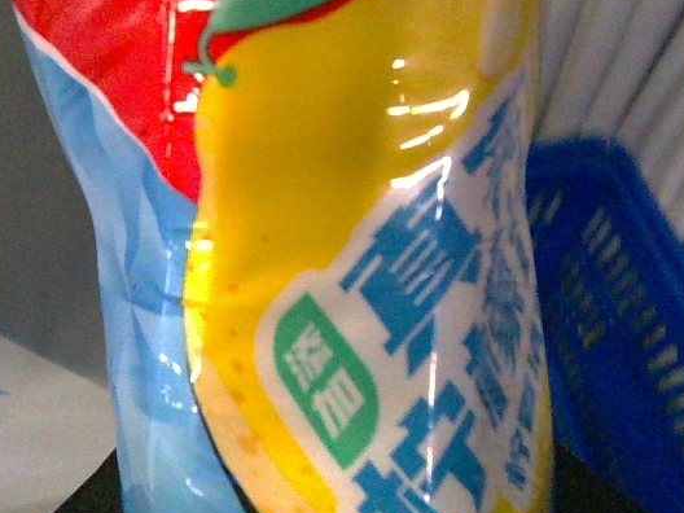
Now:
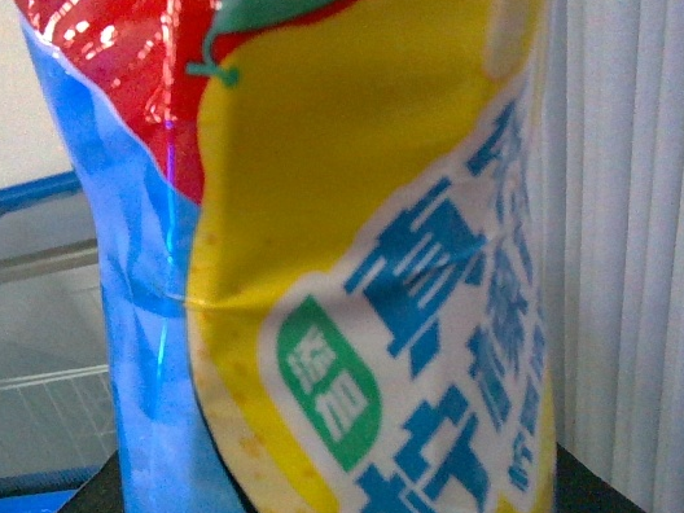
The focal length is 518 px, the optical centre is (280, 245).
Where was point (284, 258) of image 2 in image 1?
moved
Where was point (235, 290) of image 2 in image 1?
moved
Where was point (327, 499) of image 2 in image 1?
moved
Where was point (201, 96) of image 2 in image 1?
moved
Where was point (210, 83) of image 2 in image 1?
moved
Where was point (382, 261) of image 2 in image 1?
moved
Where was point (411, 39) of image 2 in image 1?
moved
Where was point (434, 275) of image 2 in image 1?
moved
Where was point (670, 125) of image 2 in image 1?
out of view
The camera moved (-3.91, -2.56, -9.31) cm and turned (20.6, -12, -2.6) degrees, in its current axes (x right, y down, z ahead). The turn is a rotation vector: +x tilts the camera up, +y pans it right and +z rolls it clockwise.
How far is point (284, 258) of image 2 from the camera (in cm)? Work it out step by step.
Match in image 1: it moved, so can't triangulate
Depth ≈ 6.1 cm
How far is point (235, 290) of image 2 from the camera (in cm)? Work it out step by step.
Match in image 1: it moved, so can't triangulate
Depth ≈ 6.0 cm
